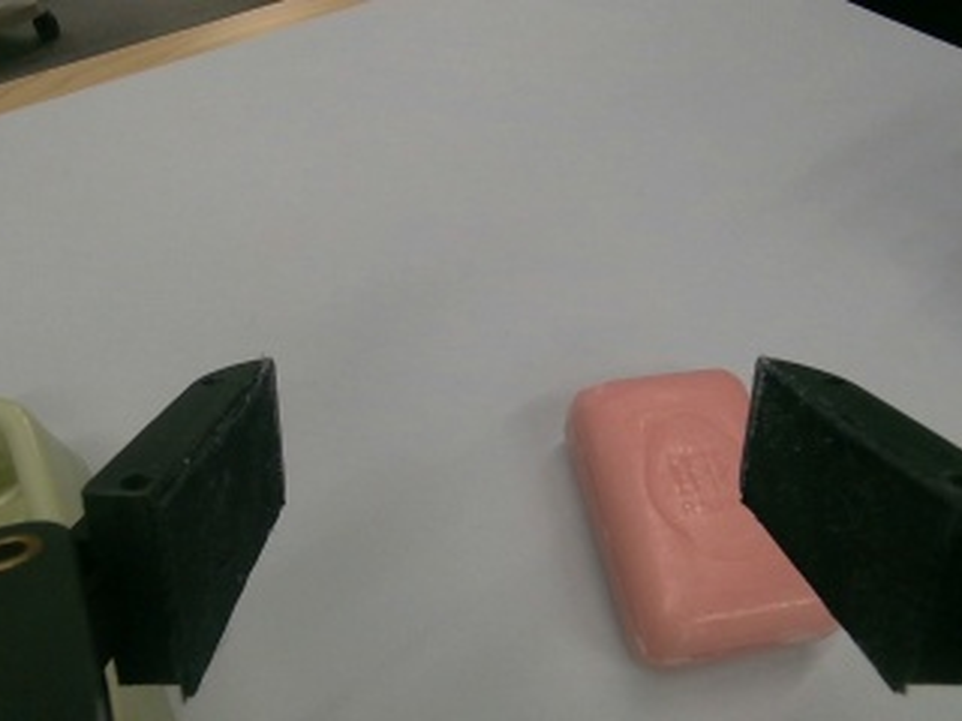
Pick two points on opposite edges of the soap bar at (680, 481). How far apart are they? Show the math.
True span ≈ 7.4 cm
Opposite edges: (646, 377), (738, 654)
Span in pixels = √((738 − 646)² + (654 − 377)²) = 292 px
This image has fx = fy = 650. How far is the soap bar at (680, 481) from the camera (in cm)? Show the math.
Distance = focal length × true span ÷ span in pixels = 650 × 7.4 ÷ 292 = 16.5 cm
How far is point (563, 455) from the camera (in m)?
0.205
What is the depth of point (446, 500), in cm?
19.5
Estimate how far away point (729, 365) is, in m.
0.226
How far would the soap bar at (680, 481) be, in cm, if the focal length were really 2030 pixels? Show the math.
Distance = focal length × true span ÷ span in pixels = 2030 × 7.4 ÷ 292 = 51.4 cm
